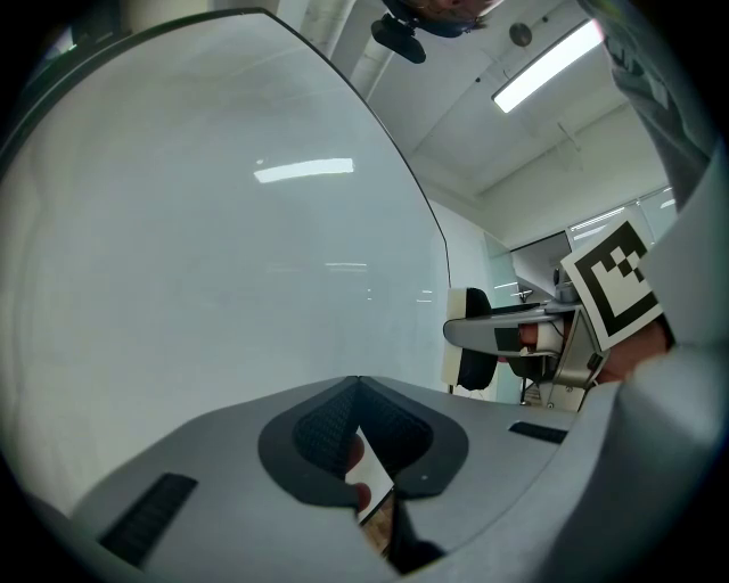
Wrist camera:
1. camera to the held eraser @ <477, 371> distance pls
0.149 m
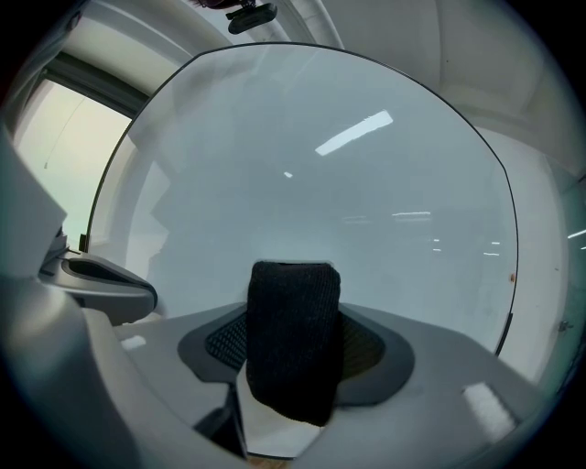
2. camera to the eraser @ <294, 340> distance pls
0.080 m
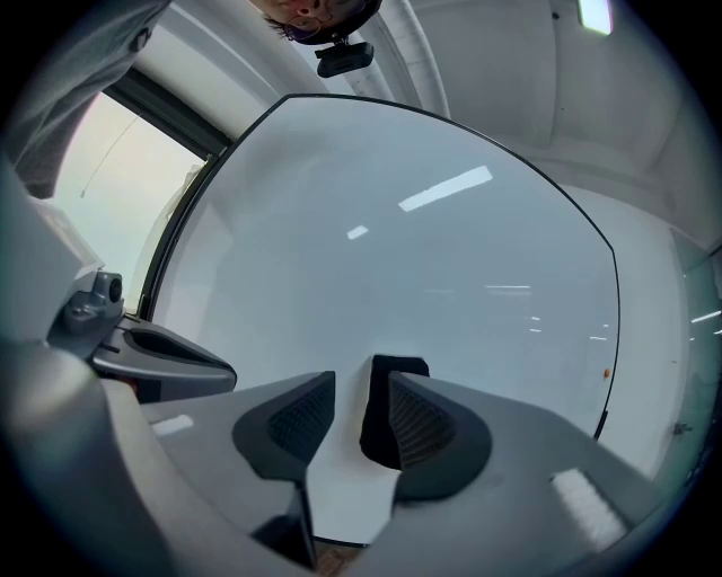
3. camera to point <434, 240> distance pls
0.217 m
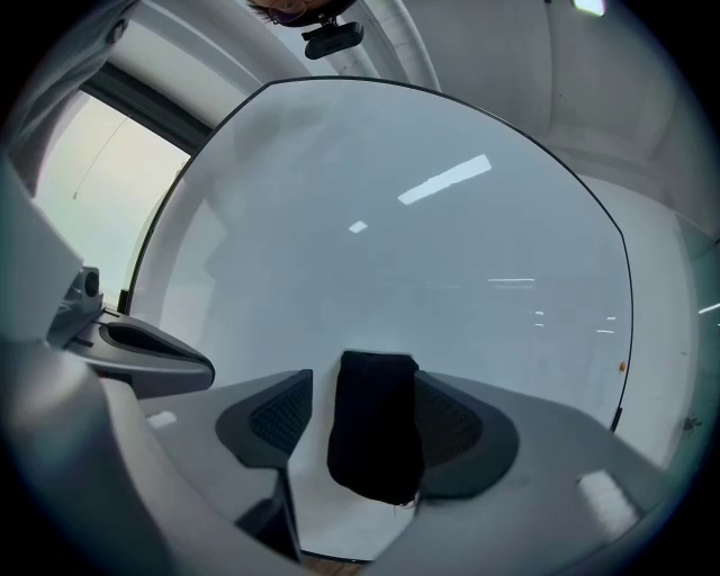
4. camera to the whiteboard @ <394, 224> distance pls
0.170 m
